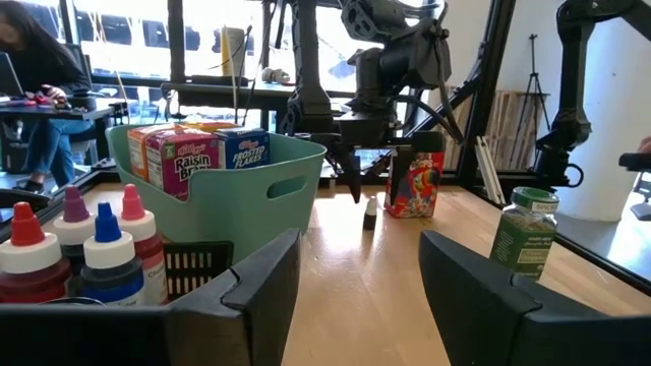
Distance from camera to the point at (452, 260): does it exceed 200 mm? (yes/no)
No.

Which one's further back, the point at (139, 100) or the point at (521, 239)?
point at (139, 100)

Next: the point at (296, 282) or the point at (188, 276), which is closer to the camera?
point at (296, 282)

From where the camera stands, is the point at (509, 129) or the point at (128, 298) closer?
point at (128, 298)

